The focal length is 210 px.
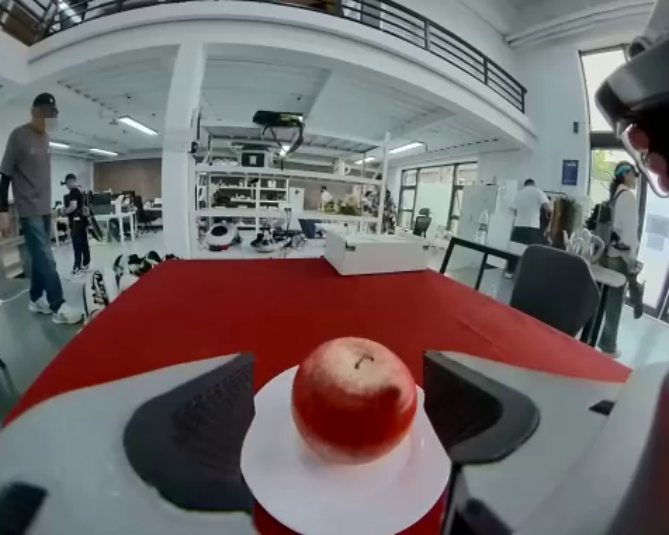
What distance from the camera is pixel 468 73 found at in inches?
83.39

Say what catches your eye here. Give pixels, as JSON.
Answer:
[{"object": "white plate", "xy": [345, 497]}]

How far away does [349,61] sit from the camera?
5.149 feet

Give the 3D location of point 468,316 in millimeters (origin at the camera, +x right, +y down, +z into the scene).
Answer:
(228, 88, 324)

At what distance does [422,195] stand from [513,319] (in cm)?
611.5

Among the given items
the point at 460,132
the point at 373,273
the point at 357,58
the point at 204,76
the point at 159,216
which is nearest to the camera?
the point at 373,273

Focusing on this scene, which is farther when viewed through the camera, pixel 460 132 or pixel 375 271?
pixel 460 132

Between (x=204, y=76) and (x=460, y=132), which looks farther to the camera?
(x=460, y=132)

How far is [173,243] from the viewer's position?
1.734 m

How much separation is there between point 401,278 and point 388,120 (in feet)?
13.990

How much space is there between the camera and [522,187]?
300.5 cm

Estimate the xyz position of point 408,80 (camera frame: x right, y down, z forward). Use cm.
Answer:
(81.8, -208.4, 178.4)

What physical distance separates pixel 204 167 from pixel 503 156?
5238 mm

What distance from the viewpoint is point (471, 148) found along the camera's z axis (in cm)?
393.4

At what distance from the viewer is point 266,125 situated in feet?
5.432

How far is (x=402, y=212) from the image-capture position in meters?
5.641

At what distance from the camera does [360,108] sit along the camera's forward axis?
123.86 inches

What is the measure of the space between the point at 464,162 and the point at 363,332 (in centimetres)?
600.0
